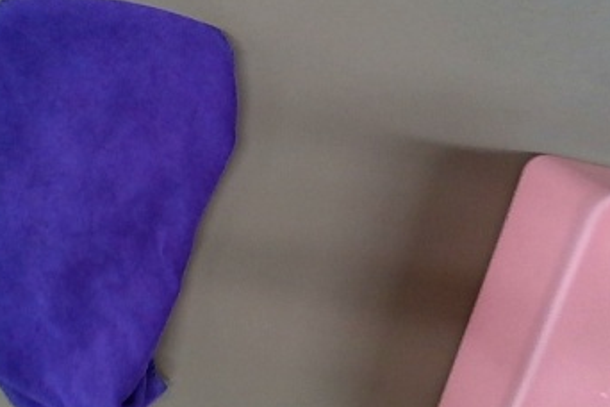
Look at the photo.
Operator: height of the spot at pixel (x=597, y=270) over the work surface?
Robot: 0 millimetres
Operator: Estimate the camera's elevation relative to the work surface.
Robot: 396 millimetres
